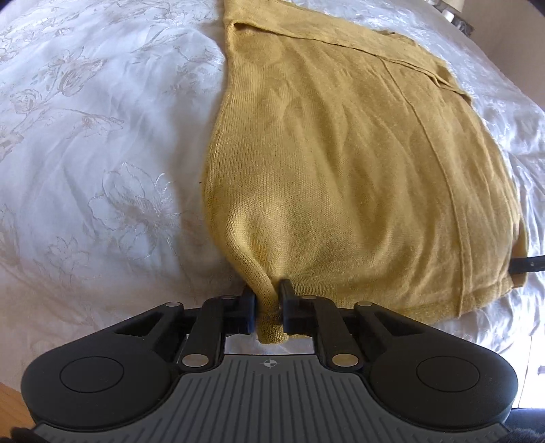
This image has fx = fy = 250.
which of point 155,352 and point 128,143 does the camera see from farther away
point 128,143
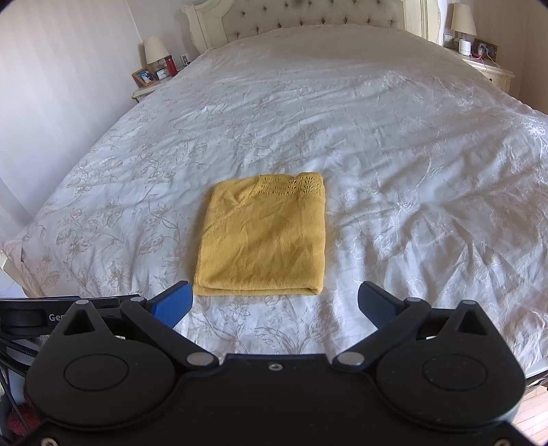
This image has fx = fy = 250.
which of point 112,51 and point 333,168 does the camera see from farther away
point 112,51
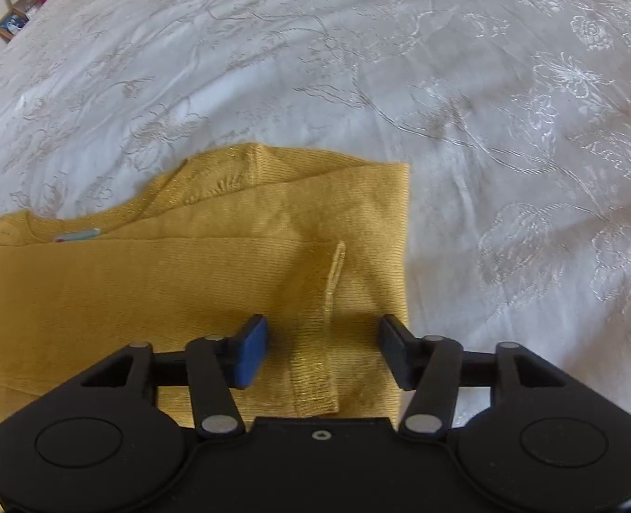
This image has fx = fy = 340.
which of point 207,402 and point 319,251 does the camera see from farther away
point 319,251
